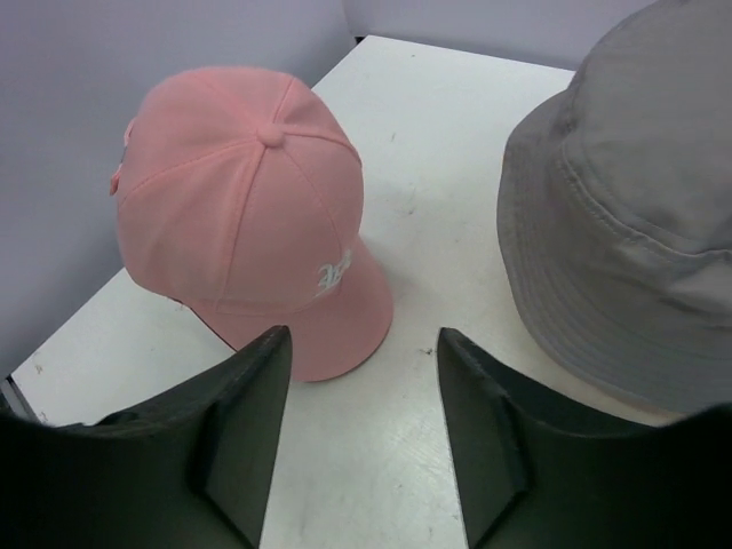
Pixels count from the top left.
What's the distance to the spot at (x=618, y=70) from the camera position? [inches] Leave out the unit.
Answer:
8.3
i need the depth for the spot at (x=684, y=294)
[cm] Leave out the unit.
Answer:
20.2
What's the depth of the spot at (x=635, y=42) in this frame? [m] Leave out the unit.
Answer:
0.213
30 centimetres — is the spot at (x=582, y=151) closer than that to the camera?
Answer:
yes
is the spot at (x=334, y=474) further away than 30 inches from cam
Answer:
no
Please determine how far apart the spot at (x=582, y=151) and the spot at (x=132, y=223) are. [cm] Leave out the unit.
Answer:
25.8
